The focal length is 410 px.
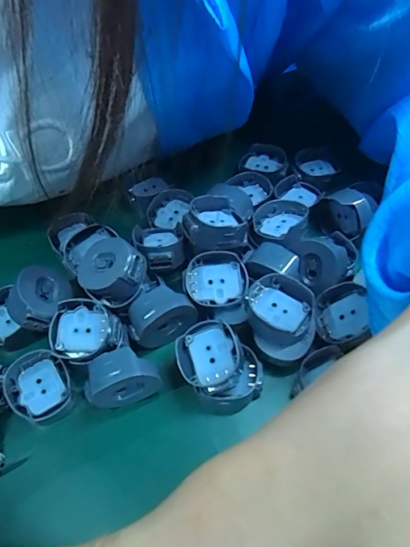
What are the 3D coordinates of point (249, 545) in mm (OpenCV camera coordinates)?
(7, 46, 69)

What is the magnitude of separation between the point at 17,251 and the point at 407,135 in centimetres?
20.4

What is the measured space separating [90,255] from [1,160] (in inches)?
2.17

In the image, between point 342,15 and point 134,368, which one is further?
point 342,15

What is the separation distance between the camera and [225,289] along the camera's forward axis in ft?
0.605

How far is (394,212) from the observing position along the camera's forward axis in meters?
0.115

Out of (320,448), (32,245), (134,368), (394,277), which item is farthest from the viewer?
(32,245)

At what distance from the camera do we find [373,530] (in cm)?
6.1

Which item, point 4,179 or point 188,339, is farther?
point 4,179

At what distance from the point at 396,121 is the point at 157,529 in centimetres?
18.5

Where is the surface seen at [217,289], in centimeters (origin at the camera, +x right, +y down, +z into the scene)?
(0.6, 0.7, 18.5)

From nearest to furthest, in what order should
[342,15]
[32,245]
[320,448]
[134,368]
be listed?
1. [320,448]
2. [134,368]
3. [342,15]
4. [32,245]

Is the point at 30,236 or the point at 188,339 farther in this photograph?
the point at 30,236

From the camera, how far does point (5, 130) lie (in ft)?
0.554

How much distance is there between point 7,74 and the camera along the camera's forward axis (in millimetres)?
150

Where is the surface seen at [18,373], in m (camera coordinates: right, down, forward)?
(-0.079, 0.043, 0.176)

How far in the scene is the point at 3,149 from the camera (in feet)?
0.583

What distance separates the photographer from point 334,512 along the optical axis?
65mm

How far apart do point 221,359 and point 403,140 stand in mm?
126

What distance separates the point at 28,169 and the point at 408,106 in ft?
0.559

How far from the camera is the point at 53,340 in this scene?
17.5cm

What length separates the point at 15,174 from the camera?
18.8 centimetres

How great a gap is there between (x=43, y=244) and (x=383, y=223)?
0.176 m
